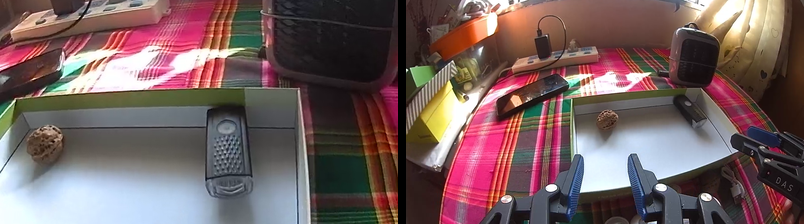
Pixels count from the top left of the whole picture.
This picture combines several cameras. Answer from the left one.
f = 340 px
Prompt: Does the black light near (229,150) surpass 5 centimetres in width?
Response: no

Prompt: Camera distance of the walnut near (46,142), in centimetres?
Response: 22 centimetres

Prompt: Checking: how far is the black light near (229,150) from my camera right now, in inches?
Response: 8 inches

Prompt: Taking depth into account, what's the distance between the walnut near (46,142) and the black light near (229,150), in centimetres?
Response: 14 centimetres

